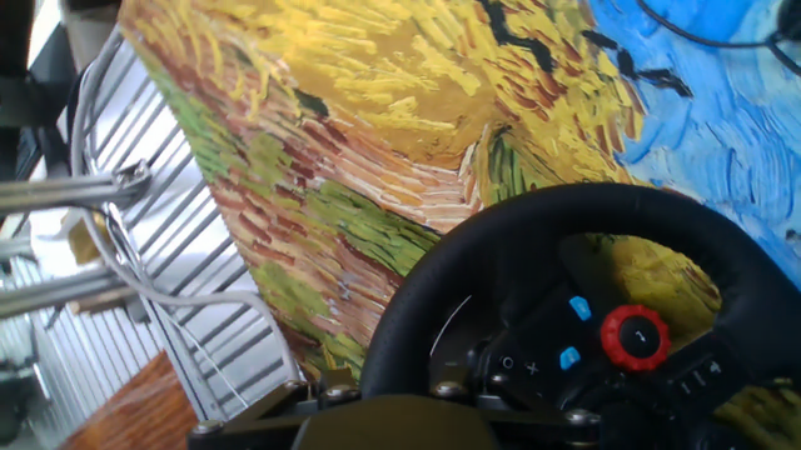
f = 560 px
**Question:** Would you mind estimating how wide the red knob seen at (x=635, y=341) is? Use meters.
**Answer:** Around 0.034 m.

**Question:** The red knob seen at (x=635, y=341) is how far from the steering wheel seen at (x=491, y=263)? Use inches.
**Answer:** Around 3.3 in.

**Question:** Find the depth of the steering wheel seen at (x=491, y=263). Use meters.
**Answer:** Around 0.295 m.

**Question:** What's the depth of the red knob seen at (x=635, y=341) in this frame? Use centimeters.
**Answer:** Around 29.6 cm.

